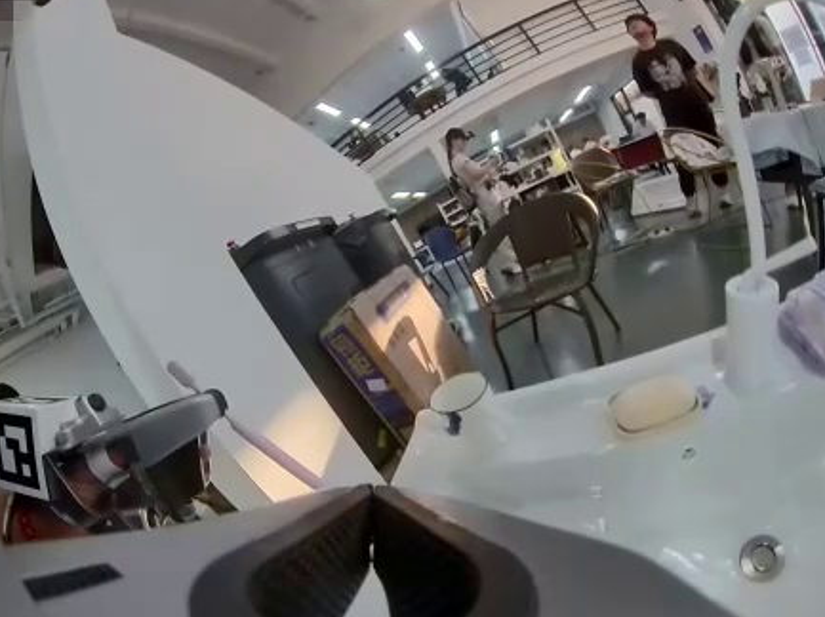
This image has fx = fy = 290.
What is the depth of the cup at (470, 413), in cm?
33.5
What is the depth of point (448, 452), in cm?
36.7
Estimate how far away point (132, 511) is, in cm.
15.9
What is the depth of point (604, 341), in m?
1.132
